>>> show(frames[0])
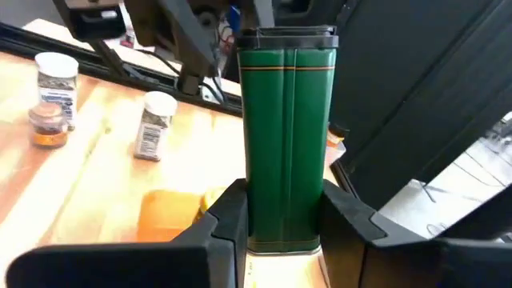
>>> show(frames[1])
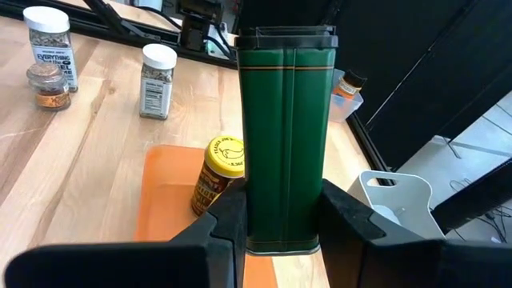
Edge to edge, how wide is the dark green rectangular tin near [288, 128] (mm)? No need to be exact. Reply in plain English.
The dark green rectangular tin near [288, 128] is roughly 27 mm across.
